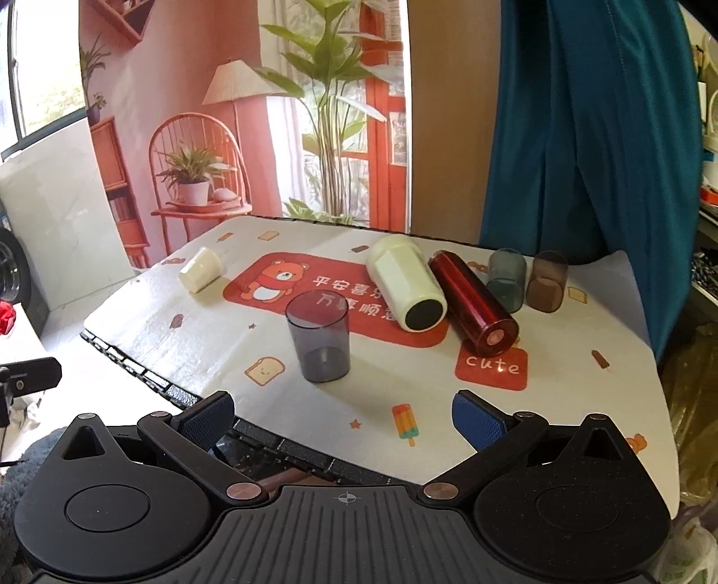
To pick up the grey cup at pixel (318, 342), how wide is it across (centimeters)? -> Just about 6 centimeters.
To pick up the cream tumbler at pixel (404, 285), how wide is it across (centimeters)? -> Just about 8 centimeters.
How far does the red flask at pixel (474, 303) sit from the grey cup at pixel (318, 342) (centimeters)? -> Around 21 centimeters, point to point.
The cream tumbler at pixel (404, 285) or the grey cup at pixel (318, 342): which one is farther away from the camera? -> Probably the cream tumbler.
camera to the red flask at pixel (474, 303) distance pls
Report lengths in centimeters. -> Roughly 41 centimeters.
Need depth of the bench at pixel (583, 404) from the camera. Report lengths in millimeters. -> Estimated at 319 millimeters.
